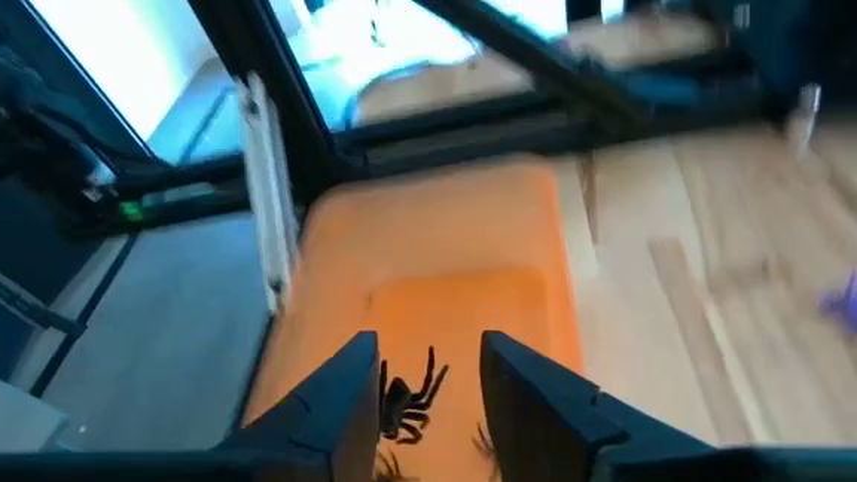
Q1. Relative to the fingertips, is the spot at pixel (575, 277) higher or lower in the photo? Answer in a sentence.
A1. The spot at pixel (575, 277) is higher in the photo.

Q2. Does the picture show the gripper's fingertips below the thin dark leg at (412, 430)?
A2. No.

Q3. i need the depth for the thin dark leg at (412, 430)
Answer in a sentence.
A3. Relative to the camera, the thin dark leg at (412, 430) sits at a depth of 23.5 centimeters.

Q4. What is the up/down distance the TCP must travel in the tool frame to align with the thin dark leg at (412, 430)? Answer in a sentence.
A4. For the arm to point straight at the thin dark leg at (412, 430), its up/down shift in the gripper's own frame is 10.2 centimeters down.

